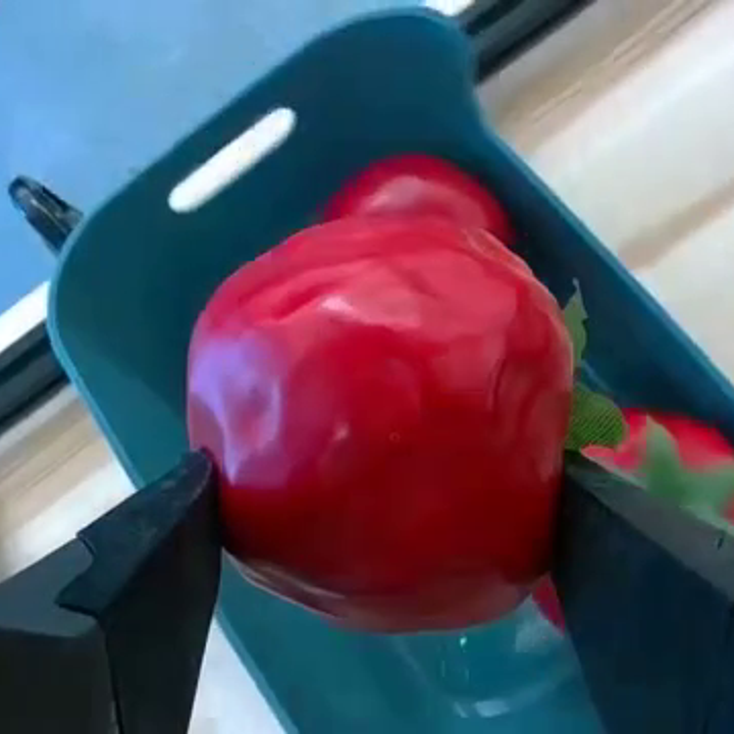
- gripper opening for the red tomato @ <382, 357> (millimeters): 53
